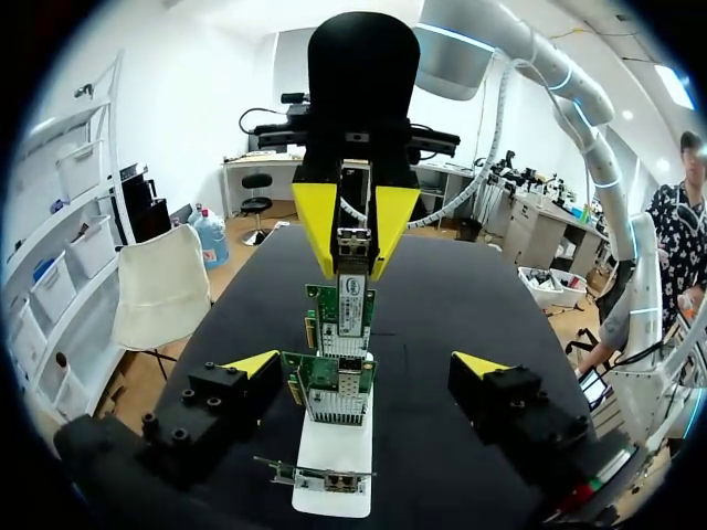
Please determine how far apart the module @ <354, 245> and point <177, 204> are. Report lengths in millimetres. Format: JSON Answer: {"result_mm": 2419}
What's the camera's distance to the module @ <354, 245> in millimetres? Format: JSON Answer: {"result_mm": 114}
From where the camera sits, does point <479, 141> lie nearer than point <177, 204>? Format: JSON Answer: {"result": false}
Point <225, 255> vs point <477, 445>: how much deeper into the scene is the first in millimetres? Format: JSON Answer: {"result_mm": 1551}
What's the z-distance of point <227, 310> from the camera in millimetres? Format: JSON Answer: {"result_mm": 358}
